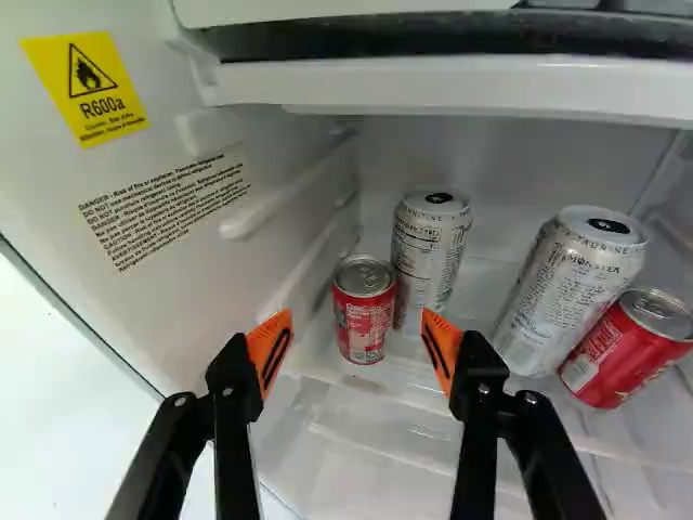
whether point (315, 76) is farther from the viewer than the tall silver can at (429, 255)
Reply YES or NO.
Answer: NO
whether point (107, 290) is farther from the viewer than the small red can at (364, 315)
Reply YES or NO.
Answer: NO
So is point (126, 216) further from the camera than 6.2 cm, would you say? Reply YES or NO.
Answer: YES
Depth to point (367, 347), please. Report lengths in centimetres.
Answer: 24.9 cm
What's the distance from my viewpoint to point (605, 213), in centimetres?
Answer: 18.8 cm
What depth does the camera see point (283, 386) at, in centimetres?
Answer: 29.0 cm
